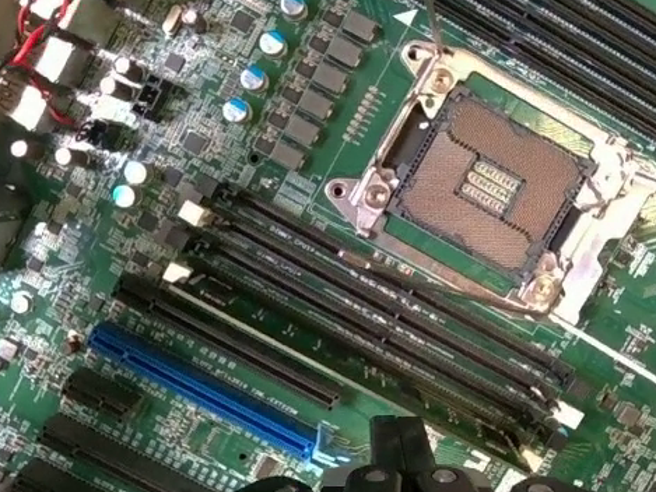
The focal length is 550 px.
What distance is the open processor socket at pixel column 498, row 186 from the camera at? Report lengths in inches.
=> 7.8 inches
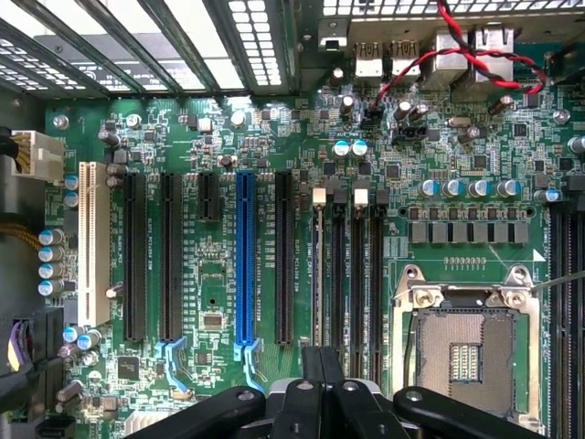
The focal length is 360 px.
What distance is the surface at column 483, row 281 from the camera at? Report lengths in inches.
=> 7.4 inches
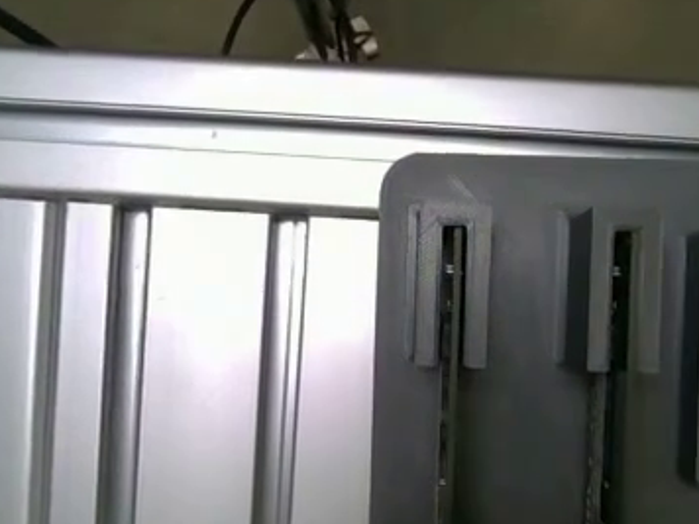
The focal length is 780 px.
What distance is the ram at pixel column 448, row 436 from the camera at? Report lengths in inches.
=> 6.9 inches
